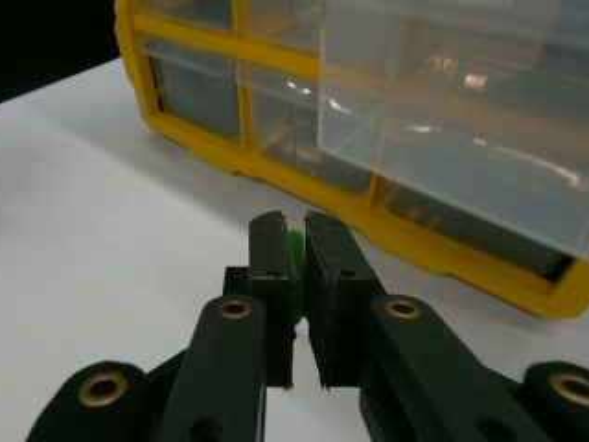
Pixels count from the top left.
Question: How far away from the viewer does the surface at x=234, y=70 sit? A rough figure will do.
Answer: about 29cm

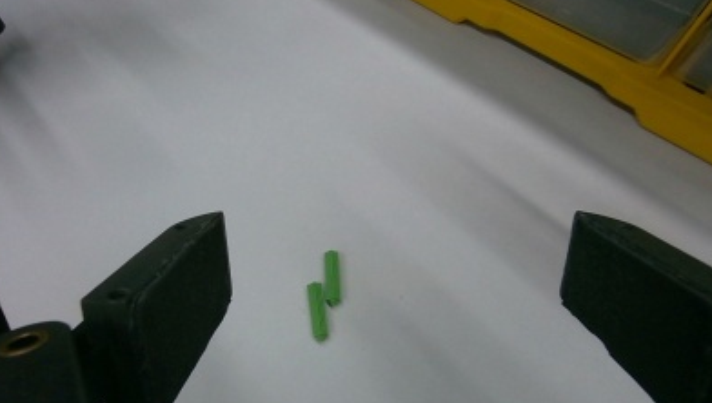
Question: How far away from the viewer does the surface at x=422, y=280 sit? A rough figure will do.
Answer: about 18cm

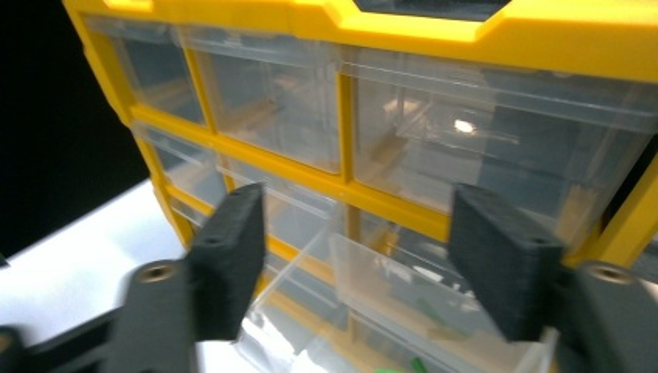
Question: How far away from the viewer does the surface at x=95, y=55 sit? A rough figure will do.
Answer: about 29cm

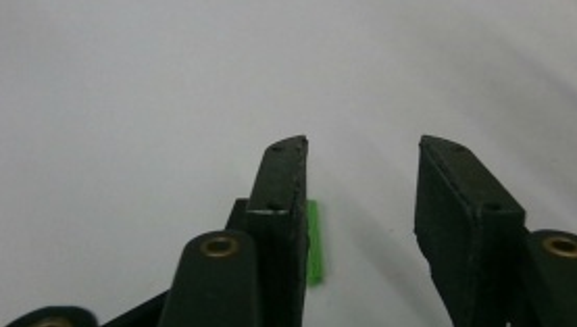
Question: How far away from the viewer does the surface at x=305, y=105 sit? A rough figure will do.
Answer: about 16cm

